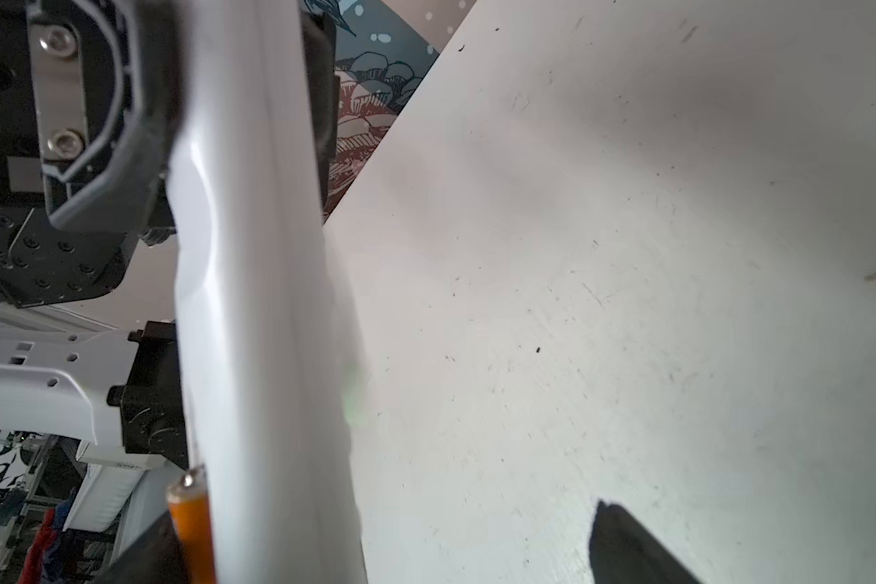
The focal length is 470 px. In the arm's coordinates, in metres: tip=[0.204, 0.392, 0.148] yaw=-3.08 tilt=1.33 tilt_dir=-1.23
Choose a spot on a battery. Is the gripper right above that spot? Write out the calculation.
Battery: at (194, 543)
Where the gripper would land: (393, 527)
Gap right in the picture ~ -0.010 m
Gap up in the picture ~ -0.005 m
Picture right, in the arm's axes = (cos(yaw), sin(yaw)) = (cos(-3.08), sin(-3.08)) = (-0.998, -0.062)
Picture up, in the arm's axes = (-sin(yaw), cos(yaw)) = (0.062, -0.998)
Move = gap right * picture right + gap up * picture up = -0.010 * (-0.998, -0.062) + (-0.005) * (0.062, -0.998) = (0.010, 0.006) m
Goal = tip + move = (0.204, 0.392) + (0.010, 0.006) = (0.214, 0.398) m
Distance to move = sqrt(0.010**2 + 0.006**2) = 0.012 m
Lined up (within 0.02 m)? 0.012 < 0.02, so yes
